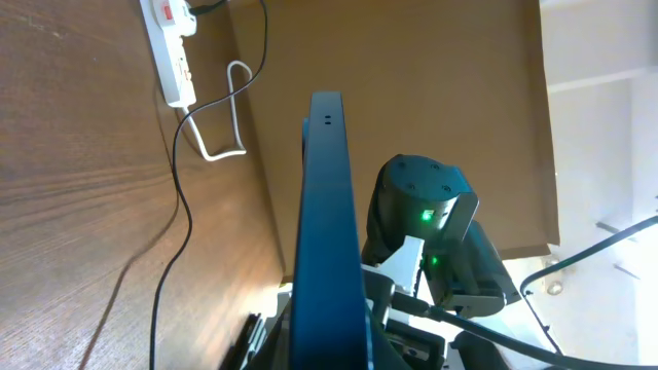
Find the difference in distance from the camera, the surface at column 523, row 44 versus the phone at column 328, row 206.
74.3 centimetres
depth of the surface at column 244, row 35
88.8 centimetres
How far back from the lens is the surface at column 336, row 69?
87.5 centimetres
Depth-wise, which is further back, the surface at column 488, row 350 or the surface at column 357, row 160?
the surface at column 357, row 160
